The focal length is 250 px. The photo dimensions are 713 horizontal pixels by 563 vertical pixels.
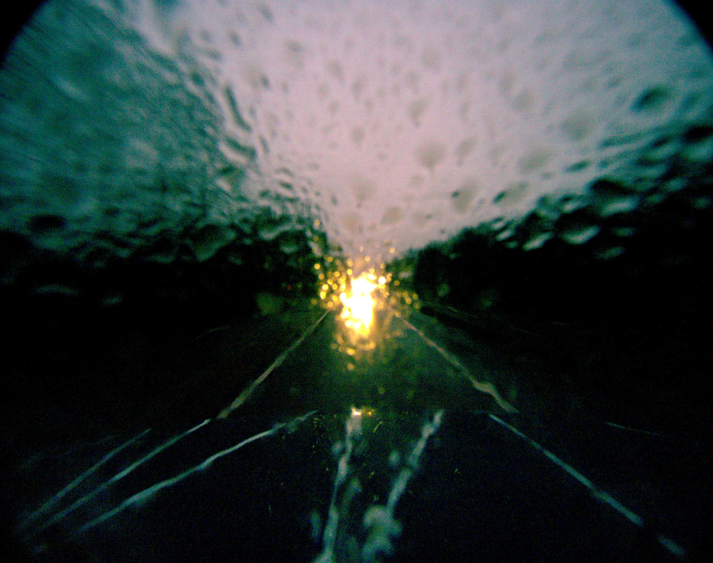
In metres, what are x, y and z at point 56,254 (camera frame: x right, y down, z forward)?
(-9.99, -0.99, 8.30)

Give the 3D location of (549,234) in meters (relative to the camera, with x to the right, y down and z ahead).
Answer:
(16.70, -4.29, 21.82)

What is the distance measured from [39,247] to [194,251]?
9187 millimetres

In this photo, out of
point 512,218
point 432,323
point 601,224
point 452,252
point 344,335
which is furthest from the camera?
point 452,252

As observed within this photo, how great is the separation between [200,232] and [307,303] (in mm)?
9557

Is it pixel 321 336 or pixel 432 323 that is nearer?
pixel 321 336

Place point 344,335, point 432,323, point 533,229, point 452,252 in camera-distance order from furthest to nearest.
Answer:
point 452,252 → point 533,229 → point 432,323 → point 344,335

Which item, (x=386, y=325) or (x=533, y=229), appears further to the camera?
(x=533, y=229)

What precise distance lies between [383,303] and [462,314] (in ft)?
22.8

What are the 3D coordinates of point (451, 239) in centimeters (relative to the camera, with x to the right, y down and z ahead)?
(1617, -778, 4316)

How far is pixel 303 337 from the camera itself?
7.82 meters

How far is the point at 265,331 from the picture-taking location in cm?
972

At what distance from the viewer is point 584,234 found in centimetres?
1808

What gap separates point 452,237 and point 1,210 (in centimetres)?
4474

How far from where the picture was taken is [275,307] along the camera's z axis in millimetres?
19275

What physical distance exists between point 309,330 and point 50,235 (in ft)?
28.3

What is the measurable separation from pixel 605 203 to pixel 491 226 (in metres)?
13.8

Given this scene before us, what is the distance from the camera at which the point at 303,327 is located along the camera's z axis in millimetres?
9732

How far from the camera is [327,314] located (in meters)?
13.0

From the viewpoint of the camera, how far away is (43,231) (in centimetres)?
867

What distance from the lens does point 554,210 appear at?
22.7 m

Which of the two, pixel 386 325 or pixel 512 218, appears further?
pixel 512 218

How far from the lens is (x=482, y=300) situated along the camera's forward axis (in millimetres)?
21593
